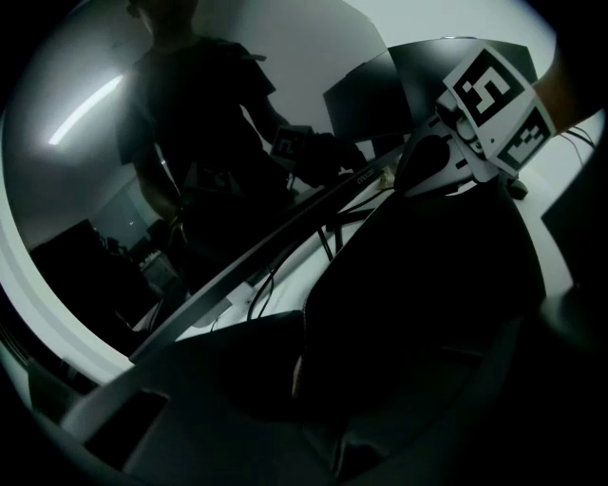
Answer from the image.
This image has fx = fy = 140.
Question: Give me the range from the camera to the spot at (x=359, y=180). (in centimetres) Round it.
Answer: Around 16 centimetres.

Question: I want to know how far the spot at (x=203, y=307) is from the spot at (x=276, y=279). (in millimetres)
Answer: Around 152 millimetres.

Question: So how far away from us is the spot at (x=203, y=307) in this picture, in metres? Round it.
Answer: Around 0.09 metres.

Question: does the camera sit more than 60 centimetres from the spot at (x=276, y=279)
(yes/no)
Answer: No.

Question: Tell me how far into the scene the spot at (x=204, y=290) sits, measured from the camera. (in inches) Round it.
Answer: Around 3 inches.

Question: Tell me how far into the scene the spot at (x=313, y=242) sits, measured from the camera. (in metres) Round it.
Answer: Around 0.28 metres.

